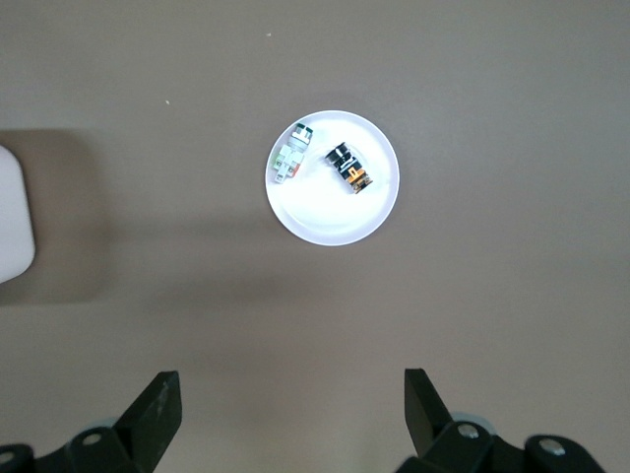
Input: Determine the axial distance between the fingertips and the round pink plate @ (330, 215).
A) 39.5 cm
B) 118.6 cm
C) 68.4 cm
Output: A)
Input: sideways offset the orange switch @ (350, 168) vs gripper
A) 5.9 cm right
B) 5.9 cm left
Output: A)
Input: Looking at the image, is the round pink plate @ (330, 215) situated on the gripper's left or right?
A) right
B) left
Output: A)
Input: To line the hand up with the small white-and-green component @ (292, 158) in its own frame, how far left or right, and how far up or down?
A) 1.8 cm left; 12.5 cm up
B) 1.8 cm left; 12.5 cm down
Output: A)
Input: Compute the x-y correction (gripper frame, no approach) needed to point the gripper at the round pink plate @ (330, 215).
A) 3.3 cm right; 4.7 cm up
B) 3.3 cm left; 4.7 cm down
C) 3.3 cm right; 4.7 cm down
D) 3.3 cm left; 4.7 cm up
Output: A)
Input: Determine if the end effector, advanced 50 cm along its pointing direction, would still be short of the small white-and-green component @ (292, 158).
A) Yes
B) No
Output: B)
